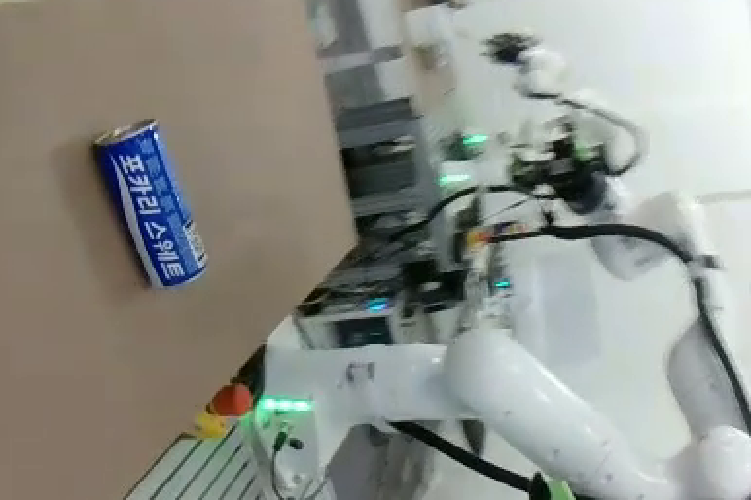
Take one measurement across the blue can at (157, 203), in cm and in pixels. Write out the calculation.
Physical size ~ 5.1 cm
Opposite edges: (122, 217), (182, 194)
Apparent size = sqrt((182 - 122)**2 + (217 - 194)**2) = 64 px
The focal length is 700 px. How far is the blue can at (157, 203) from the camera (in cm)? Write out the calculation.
Distance = focal length * physical size / apparent size = 700 * 5.1 / 64 = 55.8 cm
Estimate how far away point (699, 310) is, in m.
0.931
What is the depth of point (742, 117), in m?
3.231
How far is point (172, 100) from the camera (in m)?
0.601
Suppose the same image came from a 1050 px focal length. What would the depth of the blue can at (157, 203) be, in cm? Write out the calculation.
Distance = focal length * physical size / apparent size = 1050 * 5.1 / 64 = 83.7 cm
